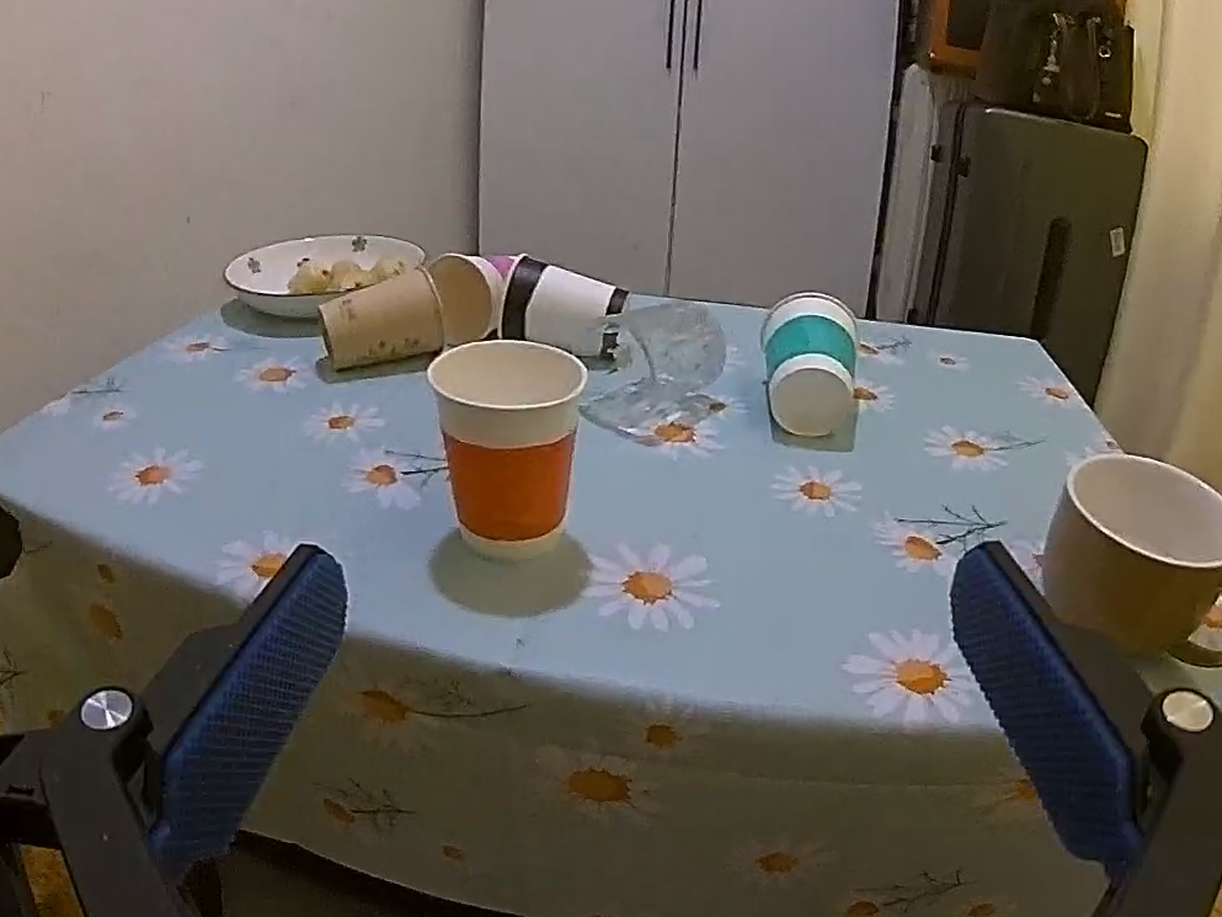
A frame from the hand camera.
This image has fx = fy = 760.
Reading the image line by line, starting at the top like a page of text, which of the tan mug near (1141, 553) or the teal-sleeved cup near (812, 331) comes later?
A) the teal-sleeved cup
B) the tan mug
B
Swinging the camera to the right, is the teal-sleeved cup near (812, 331) lost from view earlier or later than the middle of the current shot?
A) earlier
B) later
B
If you nudge a selection box from the tan mug to the teal-sleeved cup near (812, 331) on this image using arrow keys, do you press left or right?
A) right
B) left
B
From the camera's viewpoint, on which side of the tan mug is the orange-sleeved cup near (505, 475) not located: right or left?
A) right
B) left
A
If the camera's near clipping plane were pushed steadily outward, which of the tan mug or the teal-sleeved cup near (812, 331) would get clipped first?
A) the teal-sleeved cup
B) the tan mug
B
With a gradient filter shading the upper part of the frame, which of the tan mug or the teal-sleeved cup near (812, 331) receives heavier shading?
A) the tan mug
B) the teal-sleeved cup
B
